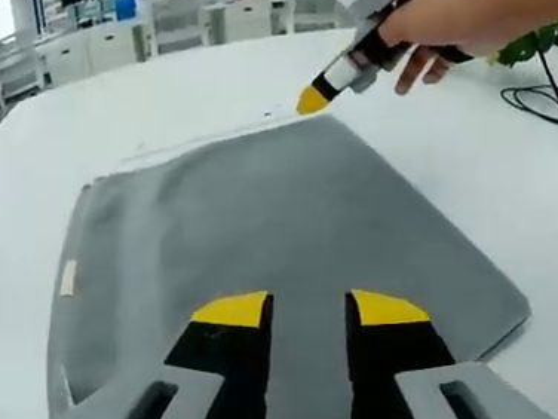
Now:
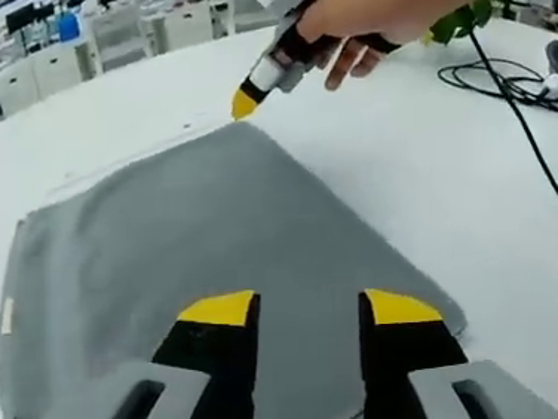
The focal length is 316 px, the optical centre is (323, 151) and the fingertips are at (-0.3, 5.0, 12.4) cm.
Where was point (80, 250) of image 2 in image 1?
[161, 220]
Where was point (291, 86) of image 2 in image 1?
[363, 87]
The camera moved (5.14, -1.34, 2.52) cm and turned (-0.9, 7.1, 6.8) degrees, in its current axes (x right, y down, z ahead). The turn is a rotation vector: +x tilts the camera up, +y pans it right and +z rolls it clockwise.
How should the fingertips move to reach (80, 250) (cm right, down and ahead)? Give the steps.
In image 1: (161, 220)
Lens distortion: too large to triangulate
Depth ~ 23.3 cm
Right of the camera ~ -24.2 cm
Down from the camera ~ 9.9 cm
Offset = (right, down, depth) - fingertips = (-24.2, 9.9, 23.3) - (-0.3, 5.0, 12.4) = (-23.9, 4.9, 10.9) cm
Is that point where the fingertips would close? no
